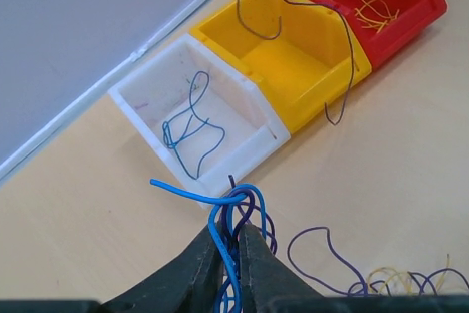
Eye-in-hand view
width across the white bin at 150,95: 11.8cm
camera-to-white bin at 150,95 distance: 47.8cm
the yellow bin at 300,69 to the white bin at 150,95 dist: 18.8cm
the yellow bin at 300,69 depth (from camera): 49.2cm
